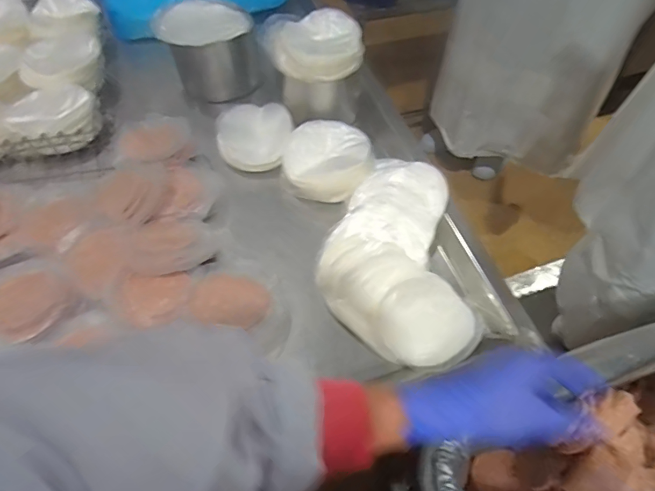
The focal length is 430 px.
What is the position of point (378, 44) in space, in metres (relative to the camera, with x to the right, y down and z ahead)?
(0.252, -0.984, 2.187)

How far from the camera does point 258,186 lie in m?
0.69

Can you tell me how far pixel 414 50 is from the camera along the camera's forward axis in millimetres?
2297

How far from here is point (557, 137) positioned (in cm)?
137.7

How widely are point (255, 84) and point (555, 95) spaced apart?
957mm

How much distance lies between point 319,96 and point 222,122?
6.32 inches

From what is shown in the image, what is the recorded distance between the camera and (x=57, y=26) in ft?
2.78

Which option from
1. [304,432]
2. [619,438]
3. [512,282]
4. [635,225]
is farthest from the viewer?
[512,282]

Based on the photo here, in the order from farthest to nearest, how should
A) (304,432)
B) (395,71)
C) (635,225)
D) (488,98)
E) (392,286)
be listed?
(395,71) > (488,98) > (635,225) > (392,286) > (304,432)

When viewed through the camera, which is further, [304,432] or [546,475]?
[546,475]

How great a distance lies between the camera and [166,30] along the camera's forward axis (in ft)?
2.47

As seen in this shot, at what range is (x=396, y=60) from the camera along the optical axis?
2.32m

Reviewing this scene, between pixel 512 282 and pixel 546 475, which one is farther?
pixel 512 282

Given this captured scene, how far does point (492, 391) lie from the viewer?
0.35 m

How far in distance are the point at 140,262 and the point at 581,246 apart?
77.8 cm

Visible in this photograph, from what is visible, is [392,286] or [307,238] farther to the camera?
[307,238]

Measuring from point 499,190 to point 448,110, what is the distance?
37.6 centimetres

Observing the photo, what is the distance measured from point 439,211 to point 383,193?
83mm

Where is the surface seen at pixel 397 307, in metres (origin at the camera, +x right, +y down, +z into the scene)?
(0.088, 0.078, 0.535)

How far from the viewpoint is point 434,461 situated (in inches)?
15.62

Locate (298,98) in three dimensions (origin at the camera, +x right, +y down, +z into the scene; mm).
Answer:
(-48, -245, 737)

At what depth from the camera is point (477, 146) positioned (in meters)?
1.52

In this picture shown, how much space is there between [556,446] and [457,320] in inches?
6.61
